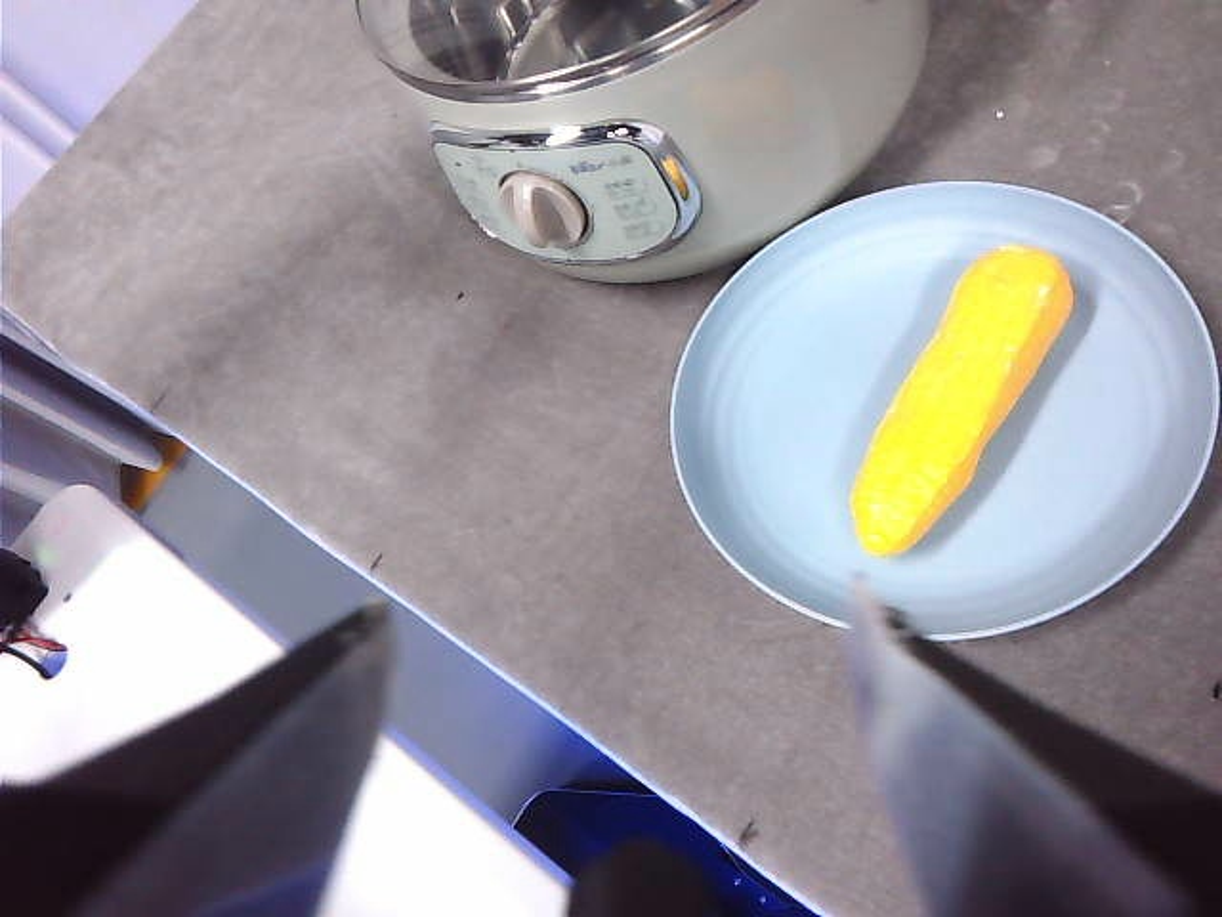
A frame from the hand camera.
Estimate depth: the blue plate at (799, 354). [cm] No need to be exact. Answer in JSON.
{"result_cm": 38}

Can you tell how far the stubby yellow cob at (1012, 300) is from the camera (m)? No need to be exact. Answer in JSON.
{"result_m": 0.32}

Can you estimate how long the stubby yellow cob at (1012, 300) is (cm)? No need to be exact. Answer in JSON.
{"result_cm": 13}

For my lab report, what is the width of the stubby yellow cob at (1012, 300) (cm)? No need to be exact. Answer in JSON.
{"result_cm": 4}

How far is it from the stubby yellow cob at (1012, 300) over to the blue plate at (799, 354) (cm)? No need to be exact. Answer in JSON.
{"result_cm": 9}

